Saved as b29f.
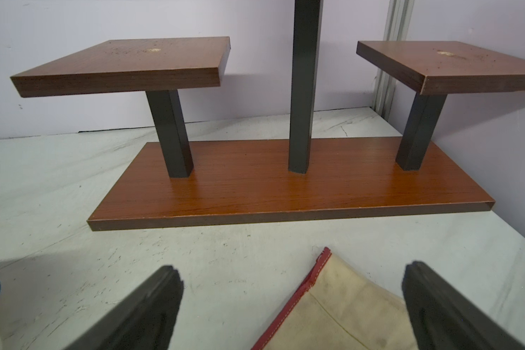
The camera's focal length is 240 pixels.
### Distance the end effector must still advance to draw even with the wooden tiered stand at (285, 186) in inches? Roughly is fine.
7 inches

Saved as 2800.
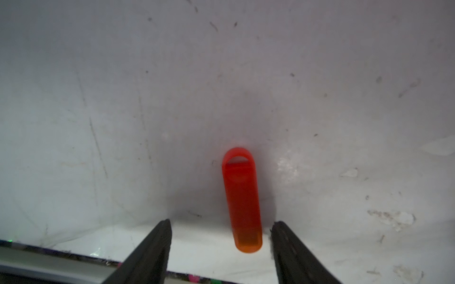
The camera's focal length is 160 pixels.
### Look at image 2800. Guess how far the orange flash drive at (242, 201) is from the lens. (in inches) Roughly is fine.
3 inches

